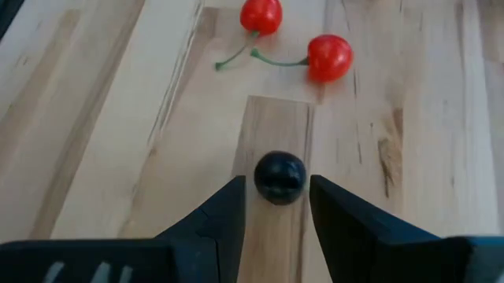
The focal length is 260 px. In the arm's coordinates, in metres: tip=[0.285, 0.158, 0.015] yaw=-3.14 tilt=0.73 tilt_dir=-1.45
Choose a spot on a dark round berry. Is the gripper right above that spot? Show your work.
Dark round berry: pixel (279, 177)
Going straight down, the gripper lands at: (281, 188)
Gap right in the picture ≈ -0.001 m
Gap up in the picture ≈ 0.005 m
Picture right, in the arm's axes = (cos(yaw), sin(yaw)) = (cos(-3.14), sin(-3.14)) = (-1.000, -0.002)
Picture up, in the arm's axes = (-sin(yaw), cos(yaw)) = (0.002, -1.000)
Move = gap right * picture right + gap up * picture up = -0.001 * (-1.000, -0.002) + 0.005 * (0.002, -1.000) = (0.001, -0.005) m
Target = tip + move = (0.285, 0.158) + (0.001, -0.005) = (0.286, 0.153) m
Distance to move = sqrt(0.001^2 + (-0.005)^2) = 0.005 m
Lined up (within 0.02 m)? 0.005 < 0.02, so yes
